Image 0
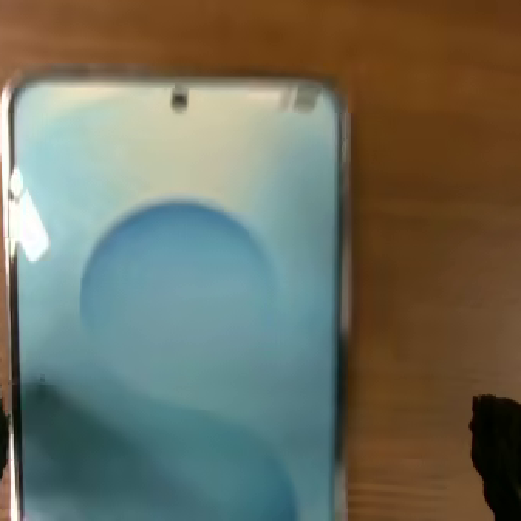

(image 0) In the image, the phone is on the left.
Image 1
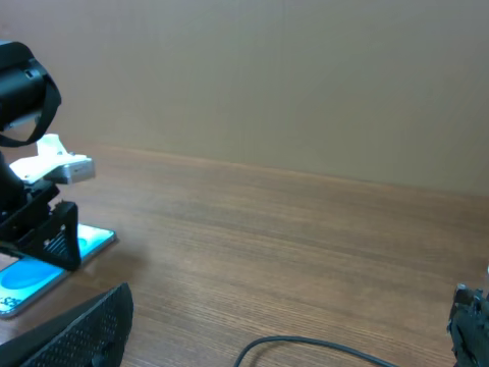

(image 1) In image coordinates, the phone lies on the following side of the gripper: left.
